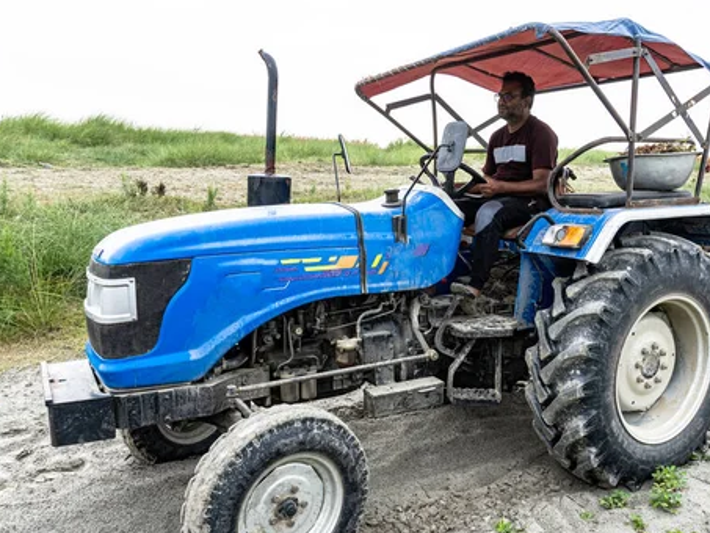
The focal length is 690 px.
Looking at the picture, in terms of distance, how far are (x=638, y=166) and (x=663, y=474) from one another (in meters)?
1.64

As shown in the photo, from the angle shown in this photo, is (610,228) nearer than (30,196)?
Yes

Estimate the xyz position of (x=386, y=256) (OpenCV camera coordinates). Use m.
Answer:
(0.16, -0.05, 3.40)

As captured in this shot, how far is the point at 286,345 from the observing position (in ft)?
11.0

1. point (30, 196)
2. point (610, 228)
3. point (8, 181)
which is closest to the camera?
point (610, 228)

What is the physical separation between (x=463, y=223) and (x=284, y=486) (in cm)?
173

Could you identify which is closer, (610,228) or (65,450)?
(610,228)

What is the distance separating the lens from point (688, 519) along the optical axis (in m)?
3.02

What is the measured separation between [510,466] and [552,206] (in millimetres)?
1453

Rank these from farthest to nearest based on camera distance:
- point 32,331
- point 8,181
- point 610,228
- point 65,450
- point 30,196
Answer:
point 8,181 → point 30,196 → point 32,331 → point 65,450 → point 610,228

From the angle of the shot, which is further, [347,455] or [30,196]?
[30,196]

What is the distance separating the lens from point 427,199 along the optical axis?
3.54 m

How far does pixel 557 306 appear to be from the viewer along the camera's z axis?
337 cm

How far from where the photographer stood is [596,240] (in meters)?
3.34

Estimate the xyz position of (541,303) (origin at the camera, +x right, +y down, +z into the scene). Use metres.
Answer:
(1.03, 0.20, 3.79)

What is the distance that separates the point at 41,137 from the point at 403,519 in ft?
40.7

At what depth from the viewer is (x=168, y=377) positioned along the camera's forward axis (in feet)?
9.73

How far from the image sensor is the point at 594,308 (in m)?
3.20

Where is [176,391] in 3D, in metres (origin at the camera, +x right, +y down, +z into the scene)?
(-0.75, 0.53, 2.97)

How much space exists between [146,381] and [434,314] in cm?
152

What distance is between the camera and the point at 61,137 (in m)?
13.8

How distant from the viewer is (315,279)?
10.6 feet

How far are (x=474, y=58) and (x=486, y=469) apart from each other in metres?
2.53
